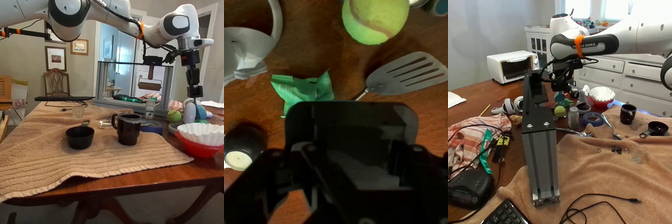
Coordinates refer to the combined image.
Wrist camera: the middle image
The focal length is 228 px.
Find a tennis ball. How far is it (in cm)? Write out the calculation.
Pixel: (375, 19)
Endpoints: (343, 22), (405, 22)
Size in pixels = 405 - 343 = 62 px
Real size: about 5.8 cm
Distance from the camera = focal length * real size / size in pixels = 228 * 5.8 / 62 = 21.3 cm
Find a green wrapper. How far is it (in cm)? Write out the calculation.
Pixel: (304, 88)
Endpoints: (279, 96), (330, 80)
Size in pixels = sqrt((330 - 279)^2 + (96 - 80)^2) = 53 px
Real size: about 7.0 cm
Distance from the camera = focal length * real size / size in pixels = 228 * 7.0 / 53 = 30.1 cm
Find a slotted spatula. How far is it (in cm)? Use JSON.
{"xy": [408, 74], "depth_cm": 26.7}
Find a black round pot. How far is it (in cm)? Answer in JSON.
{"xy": [245, 146], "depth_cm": 32.6}
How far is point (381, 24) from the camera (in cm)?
20.5
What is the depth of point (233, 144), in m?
0.326
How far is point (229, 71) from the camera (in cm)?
19.8
